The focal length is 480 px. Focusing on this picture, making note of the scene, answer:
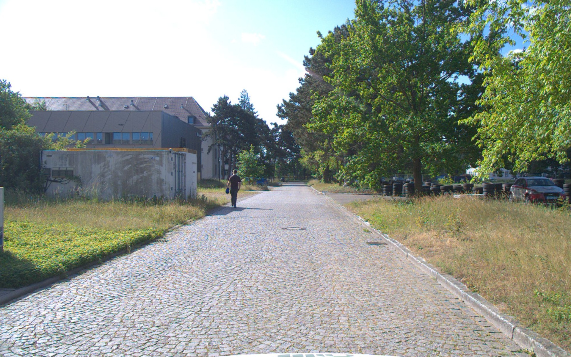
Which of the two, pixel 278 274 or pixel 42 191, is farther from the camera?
pixel 42 191

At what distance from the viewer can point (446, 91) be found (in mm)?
21510

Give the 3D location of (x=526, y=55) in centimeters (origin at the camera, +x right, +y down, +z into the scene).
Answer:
(407, -197, 825)

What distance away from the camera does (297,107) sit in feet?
153

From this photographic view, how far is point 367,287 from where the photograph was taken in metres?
6.93

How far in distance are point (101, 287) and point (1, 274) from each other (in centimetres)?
136

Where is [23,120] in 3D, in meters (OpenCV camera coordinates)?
(-14.81, -2.95, 26.68)

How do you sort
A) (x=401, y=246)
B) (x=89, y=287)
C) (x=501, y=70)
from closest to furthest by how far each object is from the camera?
1. (x=89, y=287)
2. (x=501, y=70)
3. (x=401, y=246)

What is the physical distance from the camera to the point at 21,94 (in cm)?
2841

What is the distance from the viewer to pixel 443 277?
7.41m

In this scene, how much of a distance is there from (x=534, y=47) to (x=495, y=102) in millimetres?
1124

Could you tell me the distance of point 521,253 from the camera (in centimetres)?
734

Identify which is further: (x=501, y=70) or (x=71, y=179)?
(x=71, y=179)

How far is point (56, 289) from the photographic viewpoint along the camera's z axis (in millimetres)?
6798

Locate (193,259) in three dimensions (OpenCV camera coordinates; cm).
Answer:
(-185, 153, 916)

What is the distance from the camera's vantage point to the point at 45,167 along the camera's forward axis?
70.2 feet

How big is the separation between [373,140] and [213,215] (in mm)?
10454

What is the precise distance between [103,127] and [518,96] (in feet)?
213

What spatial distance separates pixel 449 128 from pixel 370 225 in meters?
7.66

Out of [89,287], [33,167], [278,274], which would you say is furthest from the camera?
[33,167]

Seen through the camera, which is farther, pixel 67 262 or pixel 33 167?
pixel 33 167

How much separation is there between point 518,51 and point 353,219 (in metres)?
11.1

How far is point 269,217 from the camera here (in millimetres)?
18415
